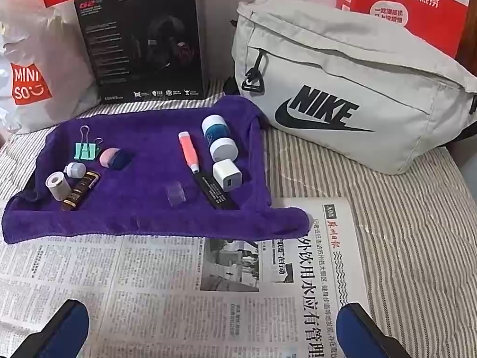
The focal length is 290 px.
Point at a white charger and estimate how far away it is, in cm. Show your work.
Position in the image: (226, 176)
Opposite edges: (218, 161), (236, 187)
Size in pixels = sqrt((236 - 218)^2 + (187 - 161)^2) = 32 px
Real size ≈ 3.9 cm
Depth = focal length * real size / size in pixels = 290 * 3.9 / 32 = 35.3 cm
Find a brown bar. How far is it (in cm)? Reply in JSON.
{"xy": [80, 192], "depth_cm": 36.9}
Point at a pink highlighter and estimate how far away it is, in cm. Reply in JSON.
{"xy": [189, 151], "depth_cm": 39.6}
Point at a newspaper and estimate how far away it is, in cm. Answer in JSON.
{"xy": [189, 348], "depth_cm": 25.2}
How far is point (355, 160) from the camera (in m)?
0.392
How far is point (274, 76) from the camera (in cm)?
37.0
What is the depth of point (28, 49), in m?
0.336
